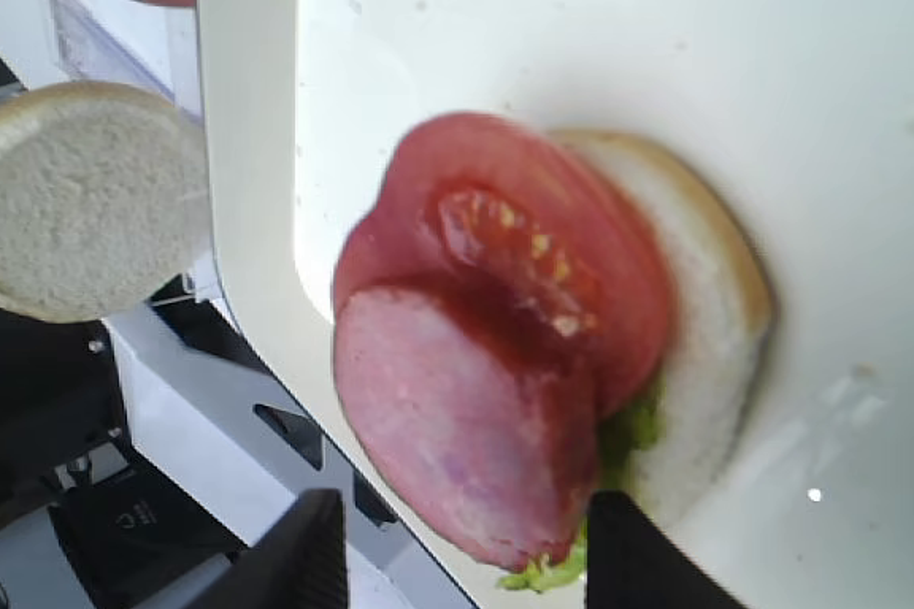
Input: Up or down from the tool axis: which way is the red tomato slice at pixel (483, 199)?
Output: up
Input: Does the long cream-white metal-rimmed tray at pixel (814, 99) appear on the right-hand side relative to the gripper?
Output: yes
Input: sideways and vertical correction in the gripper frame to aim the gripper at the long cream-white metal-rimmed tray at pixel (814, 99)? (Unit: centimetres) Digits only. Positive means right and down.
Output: (5.1, -6.5)
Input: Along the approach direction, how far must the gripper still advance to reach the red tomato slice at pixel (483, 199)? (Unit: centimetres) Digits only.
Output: 3.2
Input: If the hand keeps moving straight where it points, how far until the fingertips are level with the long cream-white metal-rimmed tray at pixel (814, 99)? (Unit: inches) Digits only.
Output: 0.8
